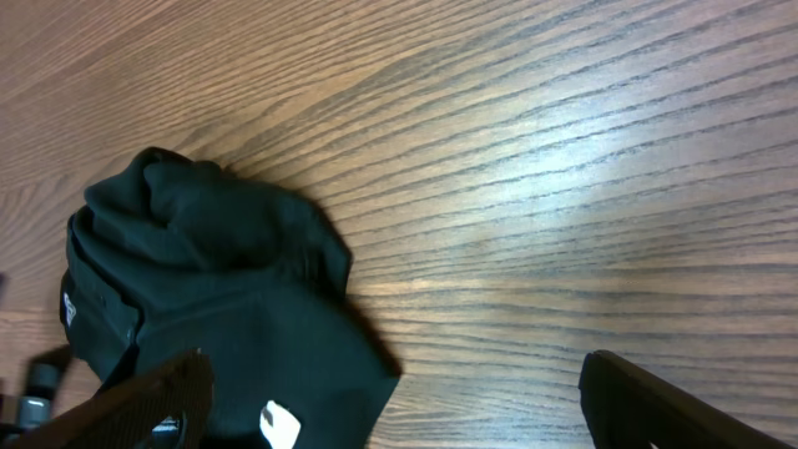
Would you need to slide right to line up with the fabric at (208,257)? No.
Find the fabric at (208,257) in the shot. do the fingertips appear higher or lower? The fingertips are lower in the shot.
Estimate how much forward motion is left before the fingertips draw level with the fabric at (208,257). Looking down the gripper's axis, the fingertips are behind the fabric at (208,257) by 0.117 m.
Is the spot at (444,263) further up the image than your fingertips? Yes.
